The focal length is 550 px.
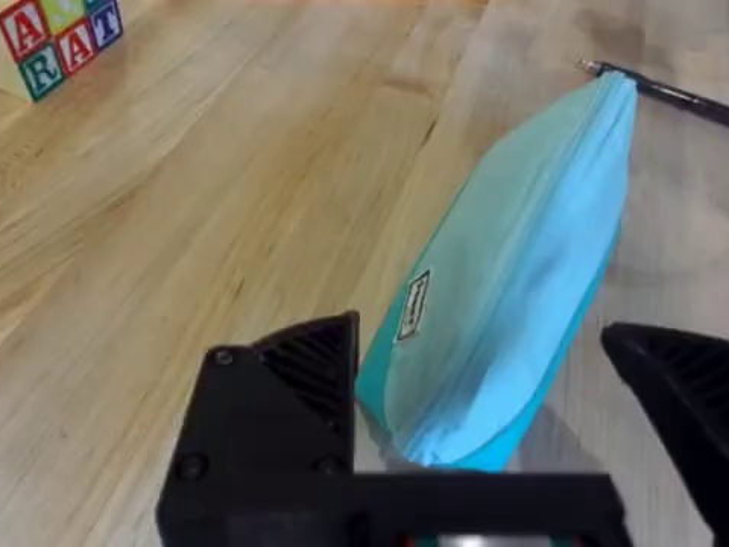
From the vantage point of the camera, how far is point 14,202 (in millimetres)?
299

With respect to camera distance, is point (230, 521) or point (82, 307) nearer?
point (230, 521)

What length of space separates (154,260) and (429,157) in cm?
18.2

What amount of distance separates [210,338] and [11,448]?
92mm

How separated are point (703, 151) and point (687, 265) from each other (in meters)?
0.117

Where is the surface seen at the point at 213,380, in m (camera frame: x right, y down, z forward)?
(-0.035, 0.025, 0.129)

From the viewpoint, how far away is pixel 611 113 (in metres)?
0.260

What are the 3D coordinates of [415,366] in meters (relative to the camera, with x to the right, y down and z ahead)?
(0.020, 0.036, 0.215)

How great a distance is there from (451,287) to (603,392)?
12.0 cm

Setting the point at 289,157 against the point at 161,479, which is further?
the point at 289,157

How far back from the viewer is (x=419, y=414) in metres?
0.207

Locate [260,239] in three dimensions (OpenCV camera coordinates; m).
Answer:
(-0.058, -0.019, 0.307)

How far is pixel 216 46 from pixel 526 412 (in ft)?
1.065

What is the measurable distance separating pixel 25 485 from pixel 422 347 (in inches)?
6.69

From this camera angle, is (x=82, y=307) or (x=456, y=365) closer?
(x=456, y=365)

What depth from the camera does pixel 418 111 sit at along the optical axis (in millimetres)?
386

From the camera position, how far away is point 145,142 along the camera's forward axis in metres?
0.337

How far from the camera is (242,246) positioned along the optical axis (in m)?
0.302

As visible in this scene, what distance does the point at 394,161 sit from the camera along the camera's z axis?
35.5 centimetres

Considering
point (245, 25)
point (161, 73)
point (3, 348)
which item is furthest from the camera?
point (245, 25)

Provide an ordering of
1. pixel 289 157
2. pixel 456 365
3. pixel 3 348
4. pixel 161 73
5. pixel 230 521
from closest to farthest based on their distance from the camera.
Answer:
pixel 230 521 → pixel 456 365 → pixel 3 348 → pixel 289 157 → pixel 161 73

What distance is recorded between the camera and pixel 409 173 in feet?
1.150

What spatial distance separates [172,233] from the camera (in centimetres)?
30.1
